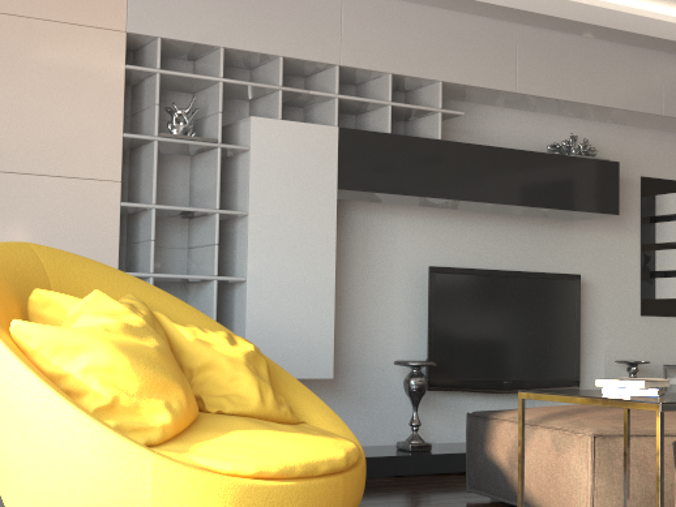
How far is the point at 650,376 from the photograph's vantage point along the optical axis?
7348 millimetres

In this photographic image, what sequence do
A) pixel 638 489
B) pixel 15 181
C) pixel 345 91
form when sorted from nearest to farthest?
pixel 638 489 → pixel 15 181 → pixel 345 91

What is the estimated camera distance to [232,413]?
3.64m

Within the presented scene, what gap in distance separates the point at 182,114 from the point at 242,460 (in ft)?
9.16

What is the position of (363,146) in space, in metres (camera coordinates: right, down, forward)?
(0.13, -0.55, 5.93)

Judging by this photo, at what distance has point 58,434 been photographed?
111 inches

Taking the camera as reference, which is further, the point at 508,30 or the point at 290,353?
the point at 508,30

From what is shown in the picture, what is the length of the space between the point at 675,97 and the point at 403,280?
214cm

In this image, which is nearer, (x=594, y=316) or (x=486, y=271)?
(x=486, y=271)

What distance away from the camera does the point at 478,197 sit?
6273 millimetres

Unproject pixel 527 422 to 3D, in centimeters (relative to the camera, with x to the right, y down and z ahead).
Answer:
(77, 69, 466)

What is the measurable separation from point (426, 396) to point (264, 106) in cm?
190

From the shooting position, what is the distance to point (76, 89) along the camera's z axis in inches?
205

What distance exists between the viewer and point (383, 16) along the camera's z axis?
6.03 m

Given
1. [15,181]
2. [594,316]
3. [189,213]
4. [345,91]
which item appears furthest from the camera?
[594,316]

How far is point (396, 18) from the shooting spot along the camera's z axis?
6.07 meters

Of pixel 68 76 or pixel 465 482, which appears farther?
pixel 465 482

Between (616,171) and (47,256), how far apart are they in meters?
3.98

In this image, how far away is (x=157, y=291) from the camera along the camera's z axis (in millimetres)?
4205

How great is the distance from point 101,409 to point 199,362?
2.43 ft

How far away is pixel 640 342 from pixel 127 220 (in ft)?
11.4

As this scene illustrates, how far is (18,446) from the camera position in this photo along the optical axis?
2920mm

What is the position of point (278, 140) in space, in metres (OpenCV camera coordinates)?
(-0.29, -0.56, 5.69)
